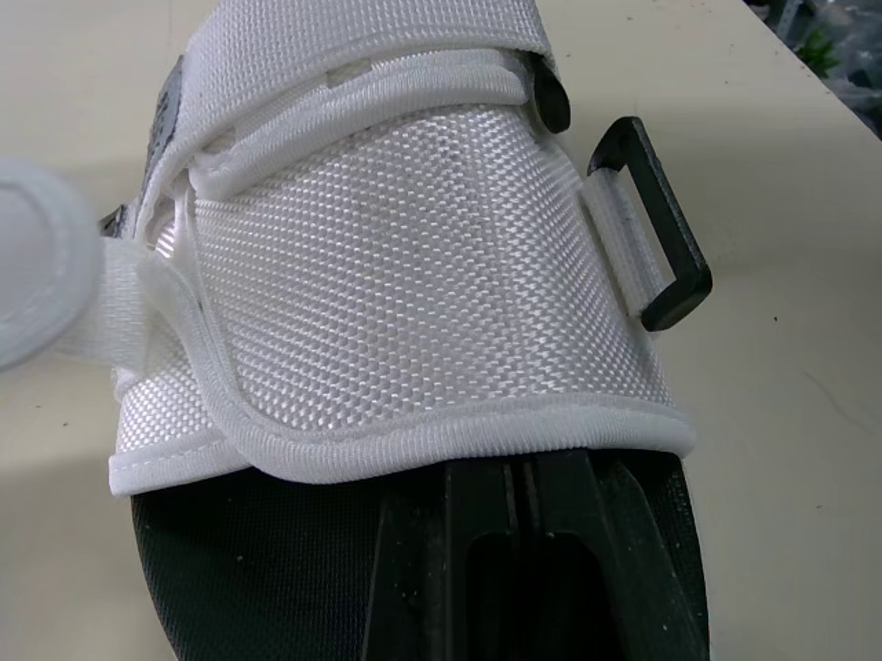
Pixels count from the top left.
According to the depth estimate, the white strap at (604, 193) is 0.093 meters from the camera.
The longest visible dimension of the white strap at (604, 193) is 0.025 meters.
